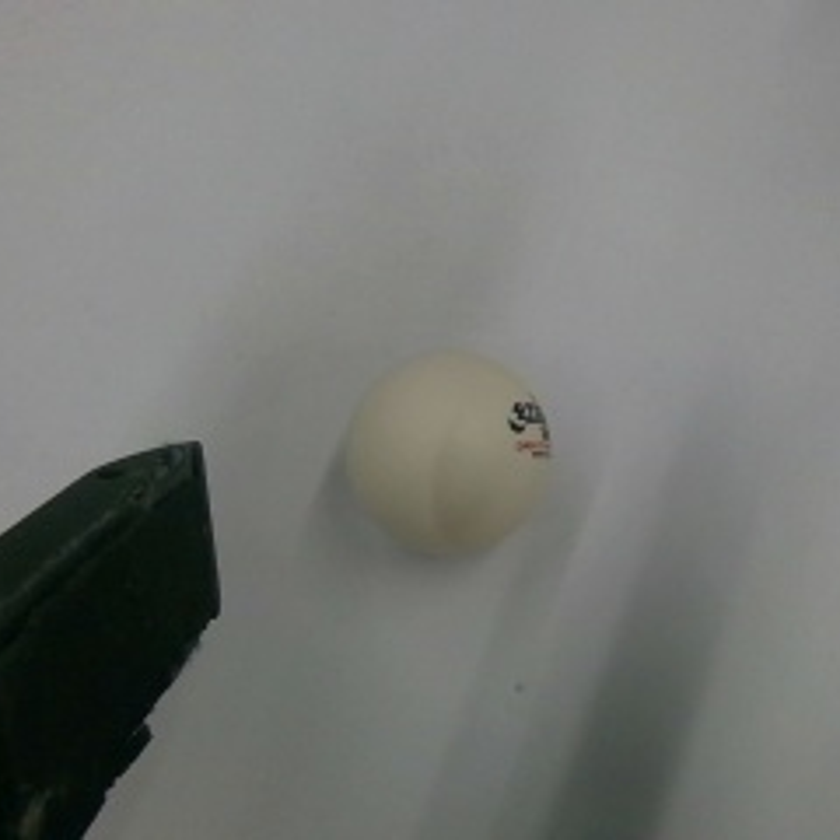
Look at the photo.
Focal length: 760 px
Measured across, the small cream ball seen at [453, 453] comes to 3.8 centimetres.
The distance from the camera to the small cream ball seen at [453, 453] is 14.0 centimetres.
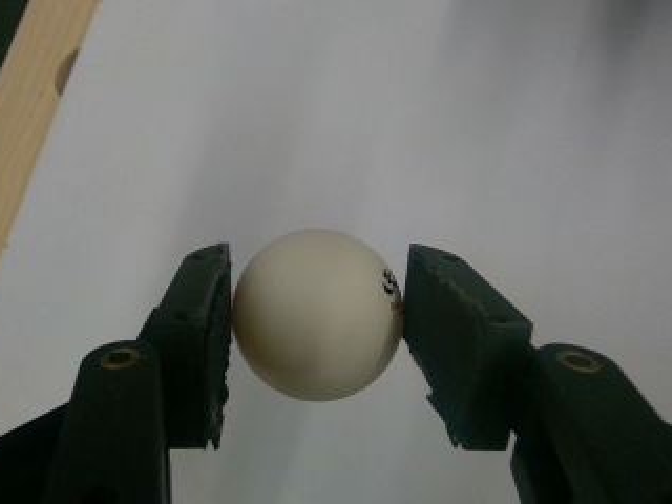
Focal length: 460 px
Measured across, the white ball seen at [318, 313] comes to 3.4 centimetres.
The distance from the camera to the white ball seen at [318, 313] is 8.3 centimetres.
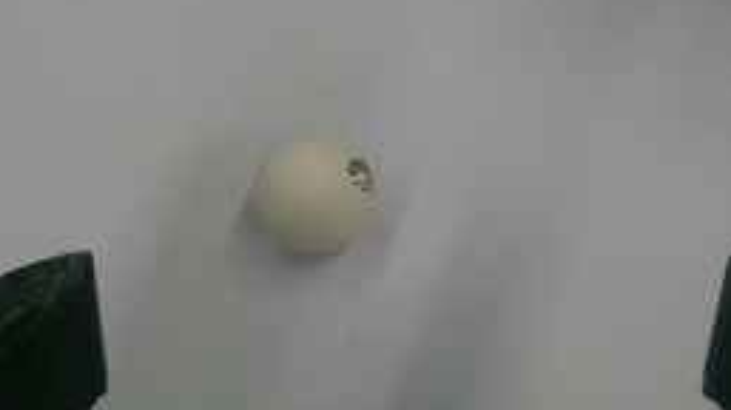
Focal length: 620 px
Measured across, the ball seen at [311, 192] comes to 3.7 centimetres.
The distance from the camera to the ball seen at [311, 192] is 19.5 centimetres.
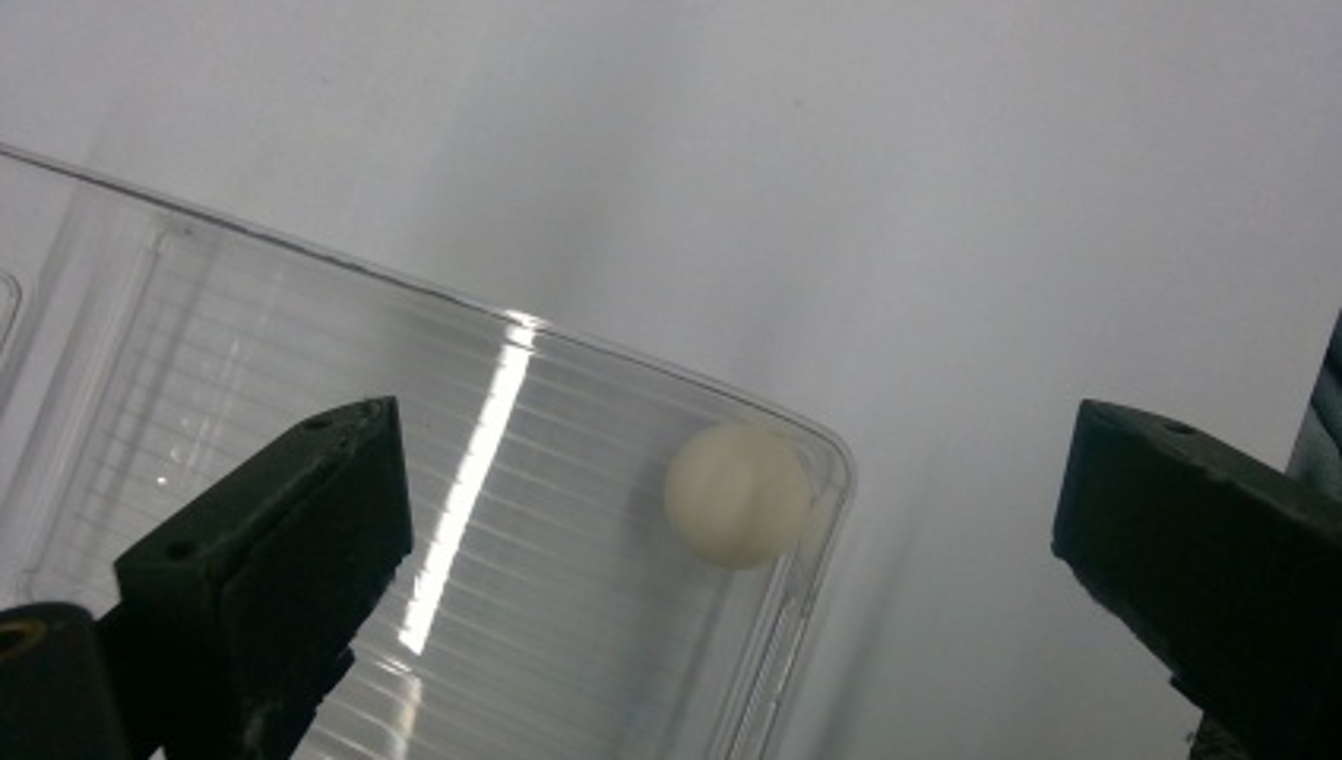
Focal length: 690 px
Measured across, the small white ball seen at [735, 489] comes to 4.7 centimetres.
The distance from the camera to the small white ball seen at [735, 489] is 22.0 centimetres.
